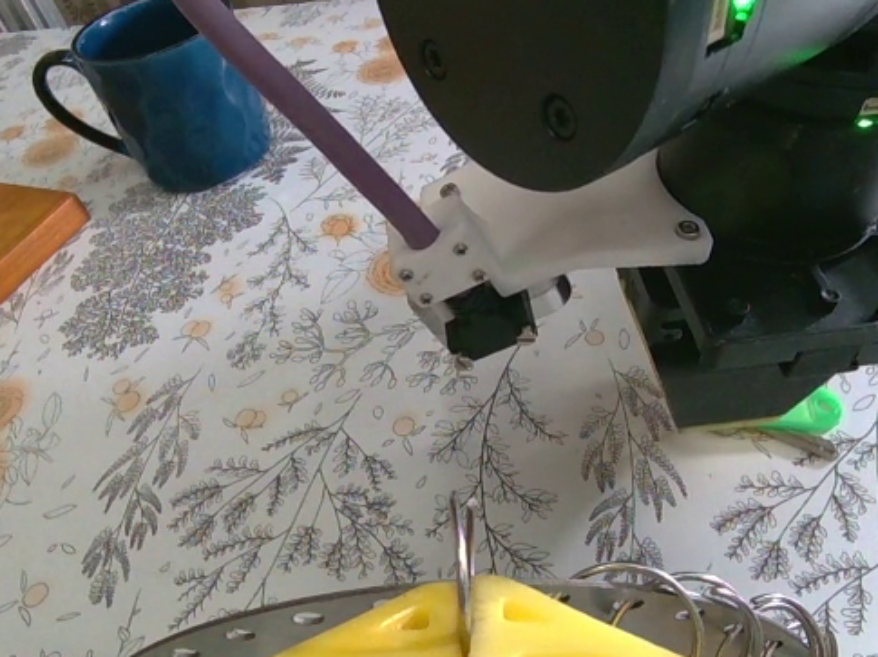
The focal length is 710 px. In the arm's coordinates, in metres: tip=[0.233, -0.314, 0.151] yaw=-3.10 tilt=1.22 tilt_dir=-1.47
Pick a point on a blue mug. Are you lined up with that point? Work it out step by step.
Blue mug: at (189, 118)
Going straight down, the gripper lands: below the picture
Offset right in the picture ≈ -0.162 m
Offset up in the picture ≈ 0.324 m
Picture right, in the arm's axes = (cos(yaw), sin(yaw)) = (cos(-3.10), sin(-3.10)) = (-0.999, -0.042)
Picture up, in the arm's axes = (-sin(yaw), cos(yaw)) = (0.042, -0.999)
Move = offset right × picture right + offset up × picture up = -0.162 × (-0.999, -0.042) + 0.324 × (0.042, -0.999) = (0.175, -0.317) m
Target = tip + move = (0.233, -0.314) + (0.175, -0.317) = (0.408, -0.631) m
Distance to move = √(0.175² + (-0.317)²) = 0.362 m
Lined up (within 0.02 m)? 0.362 ≥ 0.02, so no
